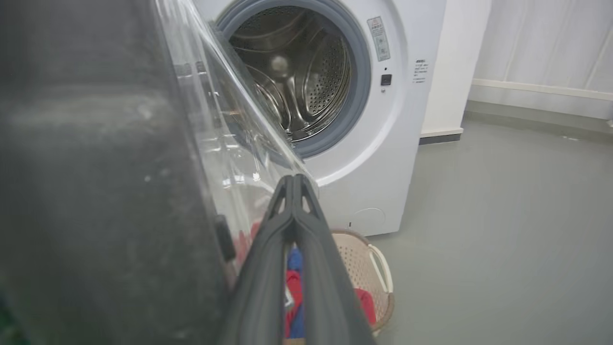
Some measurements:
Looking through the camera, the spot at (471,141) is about 1.28 m away.
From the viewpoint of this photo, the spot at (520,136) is 1.29 m away.
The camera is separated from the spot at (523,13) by 1.33 m.
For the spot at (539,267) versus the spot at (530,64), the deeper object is the spot at (530,64).
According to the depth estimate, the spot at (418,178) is 1.00 m from the camera.
